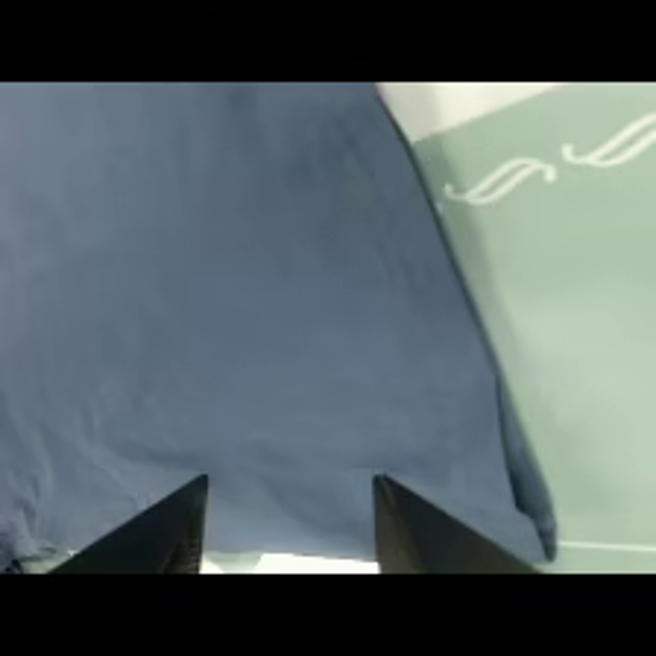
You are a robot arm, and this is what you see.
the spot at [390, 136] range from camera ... 0.21 meters
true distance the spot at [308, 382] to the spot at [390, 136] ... 0.10 meters
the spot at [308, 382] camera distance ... 0.27 meters
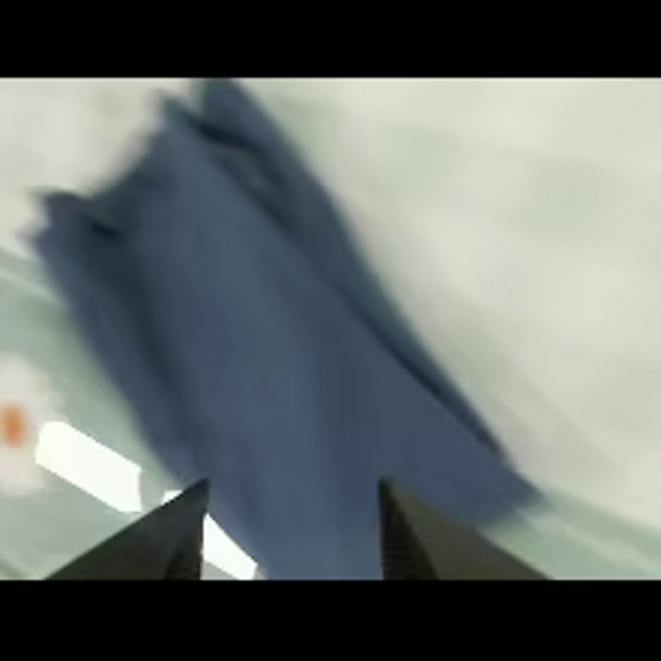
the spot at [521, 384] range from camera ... 0.36 meters
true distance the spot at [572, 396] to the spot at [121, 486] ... 0.34 meters
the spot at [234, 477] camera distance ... 0.44 meters
